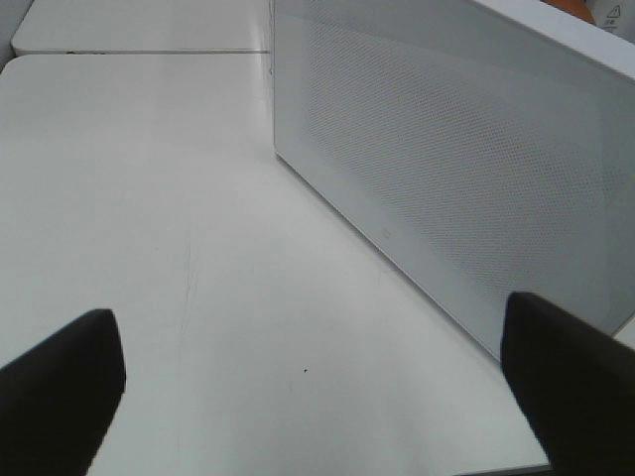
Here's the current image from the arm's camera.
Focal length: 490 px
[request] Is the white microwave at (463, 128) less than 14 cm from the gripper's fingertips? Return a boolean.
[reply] false
